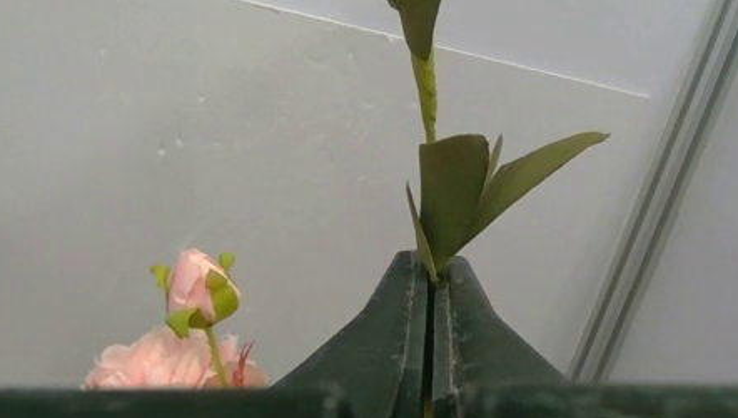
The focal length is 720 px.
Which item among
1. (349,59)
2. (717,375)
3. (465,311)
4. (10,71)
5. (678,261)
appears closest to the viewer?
(465,311)

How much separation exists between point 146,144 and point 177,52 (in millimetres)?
73

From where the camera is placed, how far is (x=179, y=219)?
1.902 feet

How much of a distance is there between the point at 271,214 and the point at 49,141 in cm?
16.9

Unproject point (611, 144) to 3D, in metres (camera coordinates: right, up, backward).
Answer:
(0.230, 0.060, -0.659)

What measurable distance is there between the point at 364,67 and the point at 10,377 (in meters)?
0.368

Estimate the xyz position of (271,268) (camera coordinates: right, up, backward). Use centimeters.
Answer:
(-8.0, -4.9, -61.9)

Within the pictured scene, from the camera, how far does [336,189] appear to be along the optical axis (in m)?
0.605

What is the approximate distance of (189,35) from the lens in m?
0.526

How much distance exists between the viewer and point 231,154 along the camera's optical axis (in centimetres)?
56.9

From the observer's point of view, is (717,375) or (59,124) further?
(717,375)

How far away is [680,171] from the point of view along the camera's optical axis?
2.188ft

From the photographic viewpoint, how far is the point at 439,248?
137mm

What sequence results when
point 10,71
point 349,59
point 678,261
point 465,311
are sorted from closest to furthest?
point 465,311 → point 10,71 → point 349,59 → point 678,261

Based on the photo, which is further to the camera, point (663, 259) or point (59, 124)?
point (663, 259)

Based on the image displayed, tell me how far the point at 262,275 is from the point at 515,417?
0.596 meters

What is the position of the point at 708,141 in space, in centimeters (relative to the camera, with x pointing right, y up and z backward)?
(32.1, 6.3, -65.1)

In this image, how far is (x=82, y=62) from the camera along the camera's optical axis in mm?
516

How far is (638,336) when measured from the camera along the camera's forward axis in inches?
28.18

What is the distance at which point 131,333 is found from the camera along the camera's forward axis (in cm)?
61.0

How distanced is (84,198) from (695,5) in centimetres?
53.9

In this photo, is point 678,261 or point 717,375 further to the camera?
point 678,261

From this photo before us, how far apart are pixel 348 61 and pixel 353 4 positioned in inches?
1.71
